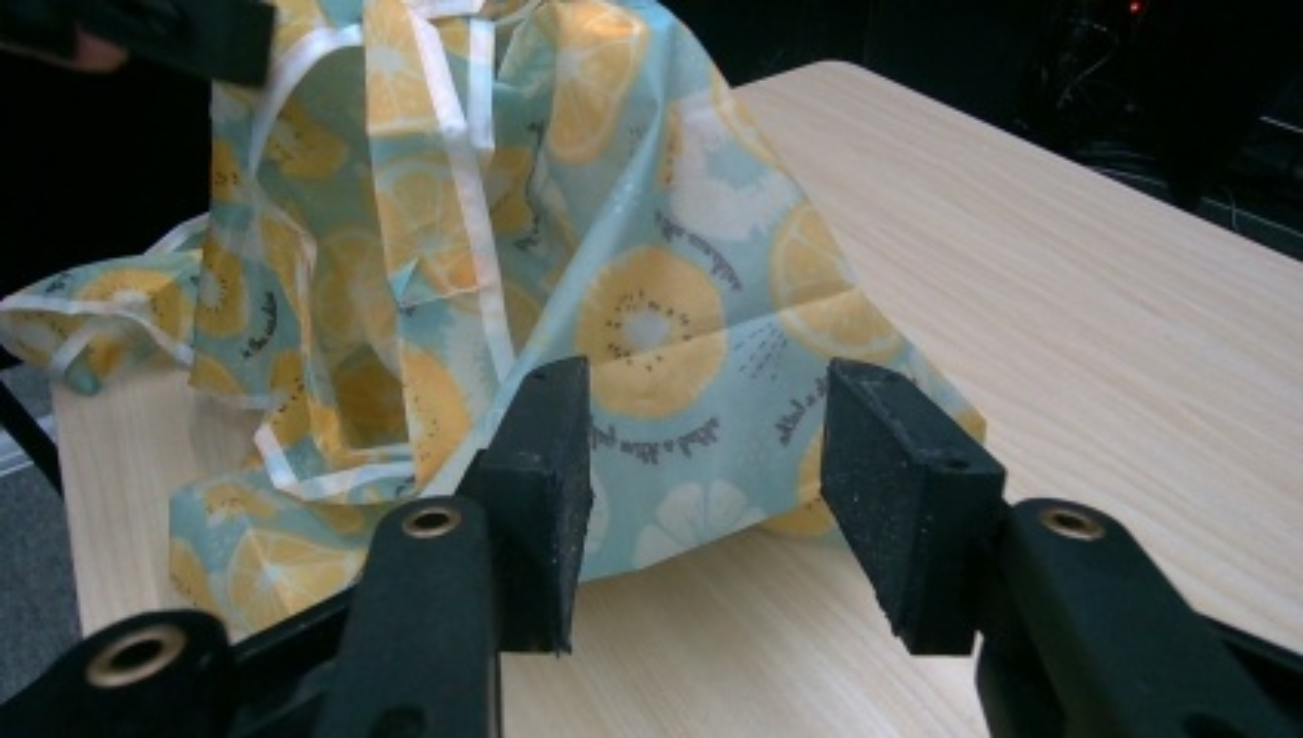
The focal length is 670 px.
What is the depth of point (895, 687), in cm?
22.3
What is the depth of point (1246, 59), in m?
1.217
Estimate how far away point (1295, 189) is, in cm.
155.9
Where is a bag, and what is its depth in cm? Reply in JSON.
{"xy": [410, 299], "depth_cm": 16.9}
